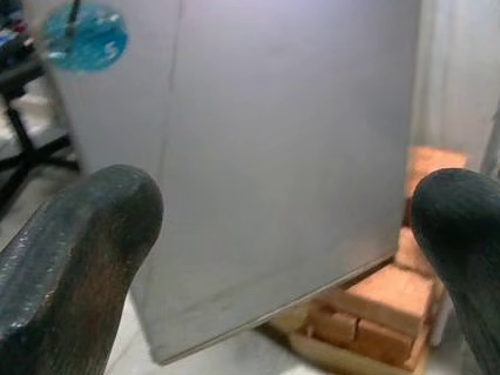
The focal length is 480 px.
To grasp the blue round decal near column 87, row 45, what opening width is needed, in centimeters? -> 7 cm
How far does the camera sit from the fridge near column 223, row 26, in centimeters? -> 49 cm
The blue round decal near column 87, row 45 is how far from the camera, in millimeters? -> 432 mm
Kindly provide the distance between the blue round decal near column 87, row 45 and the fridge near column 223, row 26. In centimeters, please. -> 14 cm
